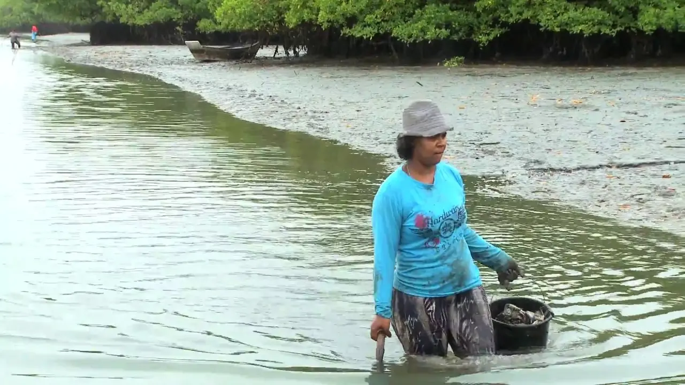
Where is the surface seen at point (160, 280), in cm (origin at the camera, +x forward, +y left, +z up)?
(579, 126, -61)

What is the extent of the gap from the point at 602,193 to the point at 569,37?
1909 cm

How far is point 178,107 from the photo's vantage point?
17.0 meters

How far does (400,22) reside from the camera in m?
26.5

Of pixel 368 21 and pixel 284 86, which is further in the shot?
pixel 368 21

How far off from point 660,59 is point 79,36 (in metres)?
58.9

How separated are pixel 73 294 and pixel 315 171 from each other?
4626mm

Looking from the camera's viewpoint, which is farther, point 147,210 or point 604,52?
point 604,52

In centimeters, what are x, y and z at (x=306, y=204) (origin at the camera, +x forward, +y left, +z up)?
(801, 35, -12)

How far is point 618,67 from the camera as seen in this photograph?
23062mm

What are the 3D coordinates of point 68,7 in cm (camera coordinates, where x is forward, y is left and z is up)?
(5422, 1771, 1200)

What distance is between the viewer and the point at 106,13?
178 feet

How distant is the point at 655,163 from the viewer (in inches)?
356

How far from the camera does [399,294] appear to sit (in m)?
3.95

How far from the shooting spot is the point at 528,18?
25.2m

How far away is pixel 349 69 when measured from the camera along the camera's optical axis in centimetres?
2550

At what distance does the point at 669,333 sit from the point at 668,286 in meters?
0.85

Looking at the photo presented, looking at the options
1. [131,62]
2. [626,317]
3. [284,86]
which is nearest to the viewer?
[626,317]

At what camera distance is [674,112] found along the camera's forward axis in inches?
487

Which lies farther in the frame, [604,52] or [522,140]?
[604,52]

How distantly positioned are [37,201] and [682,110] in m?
9.19

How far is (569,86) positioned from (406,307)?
1425 centimetres

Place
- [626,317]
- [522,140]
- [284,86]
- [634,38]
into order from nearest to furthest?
[626,317] < [522,140] < [284,86] < [634,38]
